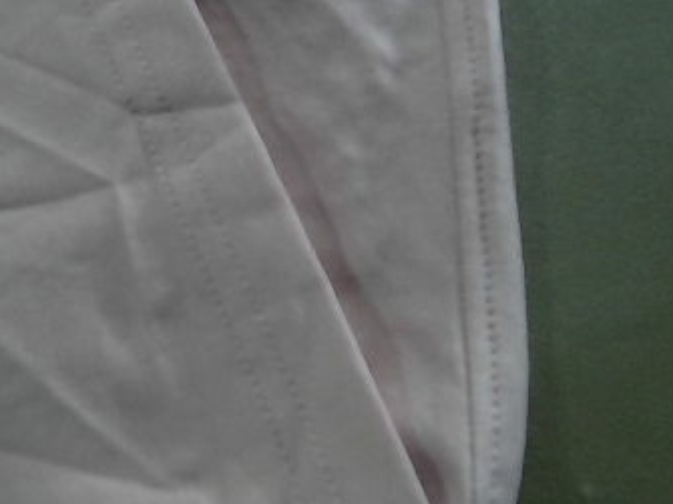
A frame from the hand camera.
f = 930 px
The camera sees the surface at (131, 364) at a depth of 6.4 inches.
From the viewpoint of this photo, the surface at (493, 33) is 6.8 inches away.
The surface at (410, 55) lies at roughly 6.8 inches from the camera.
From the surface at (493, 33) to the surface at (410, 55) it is 0.6 inches.
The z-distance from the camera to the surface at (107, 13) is 6.9 inches.
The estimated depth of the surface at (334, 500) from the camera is 6.2 inches.
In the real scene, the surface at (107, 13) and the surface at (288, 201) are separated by 2.0 inches, point to point.
